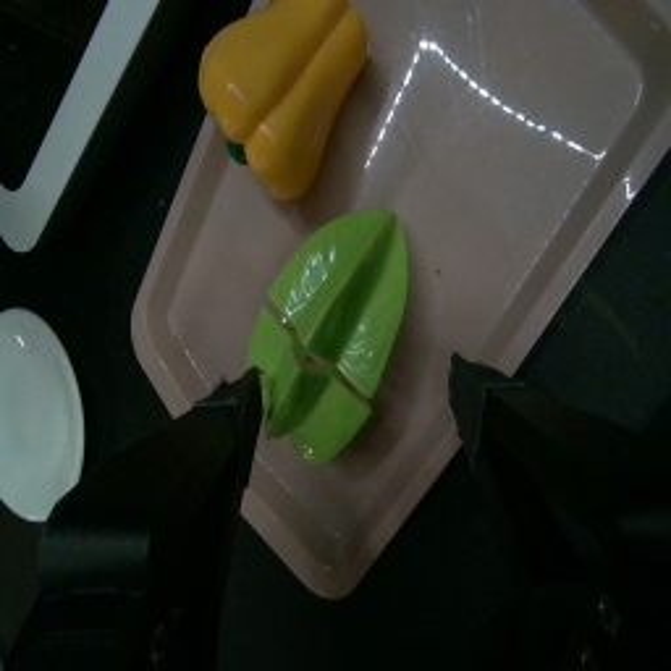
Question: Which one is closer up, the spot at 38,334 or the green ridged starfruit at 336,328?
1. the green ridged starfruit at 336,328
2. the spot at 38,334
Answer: 1

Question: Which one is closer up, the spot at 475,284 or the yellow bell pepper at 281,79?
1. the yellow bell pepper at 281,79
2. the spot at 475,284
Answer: 1

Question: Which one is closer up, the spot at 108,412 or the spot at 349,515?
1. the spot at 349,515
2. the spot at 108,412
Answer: 1

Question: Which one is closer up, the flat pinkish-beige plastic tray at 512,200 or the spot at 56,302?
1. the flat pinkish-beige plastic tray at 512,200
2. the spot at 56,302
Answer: 1

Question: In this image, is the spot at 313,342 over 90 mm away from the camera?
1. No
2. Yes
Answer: 2

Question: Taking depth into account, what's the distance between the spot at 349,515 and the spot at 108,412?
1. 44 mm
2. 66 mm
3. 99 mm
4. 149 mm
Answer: 4

